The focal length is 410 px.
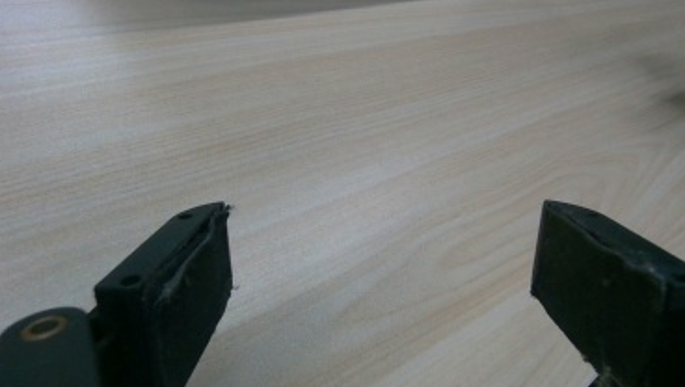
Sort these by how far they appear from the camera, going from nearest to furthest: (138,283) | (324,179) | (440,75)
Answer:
(138,283) < (324,179) < (440,75)

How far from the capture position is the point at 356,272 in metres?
0.15

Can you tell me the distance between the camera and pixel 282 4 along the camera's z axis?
231 millimetres

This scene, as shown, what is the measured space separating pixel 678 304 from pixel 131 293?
8.3 cm

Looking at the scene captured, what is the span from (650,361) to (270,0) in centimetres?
23.3

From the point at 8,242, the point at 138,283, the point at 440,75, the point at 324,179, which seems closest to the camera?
the point at 138,283

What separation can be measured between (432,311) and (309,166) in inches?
3.00

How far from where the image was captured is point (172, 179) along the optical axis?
0.15 meters

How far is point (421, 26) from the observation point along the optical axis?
26.1 cm

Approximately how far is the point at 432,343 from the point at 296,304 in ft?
0.17

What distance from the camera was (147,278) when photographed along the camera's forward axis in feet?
0.21

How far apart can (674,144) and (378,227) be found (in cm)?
24.5

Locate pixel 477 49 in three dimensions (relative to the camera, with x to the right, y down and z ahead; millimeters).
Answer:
(90, -96, 265)

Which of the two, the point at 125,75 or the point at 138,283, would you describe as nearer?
the point at 138,283

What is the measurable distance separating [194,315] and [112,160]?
9.7cm

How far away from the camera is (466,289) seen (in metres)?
0.16

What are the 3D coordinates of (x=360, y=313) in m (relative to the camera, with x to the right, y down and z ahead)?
(0.006, 0.042, 0.141)

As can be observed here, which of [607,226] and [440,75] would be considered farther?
[440,75]

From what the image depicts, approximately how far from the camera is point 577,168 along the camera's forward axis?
225 mm

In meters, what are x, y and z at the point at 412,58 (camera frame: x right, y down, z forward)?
(0.041, -0.080, 0.237)

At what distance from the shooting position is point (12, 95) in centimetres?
15.1

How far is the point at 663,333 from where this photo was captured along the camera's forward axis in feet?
0.20

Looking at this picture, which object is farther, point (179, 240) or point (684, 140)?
point (684, 140)
